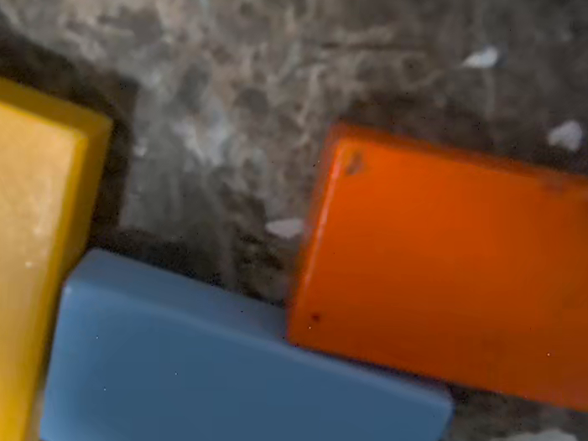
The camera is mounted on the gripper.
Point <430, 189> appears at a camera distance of 0.08 m.
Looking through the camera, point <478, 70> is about 0.09 m away.
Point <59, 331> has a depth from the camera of 0.08 m.
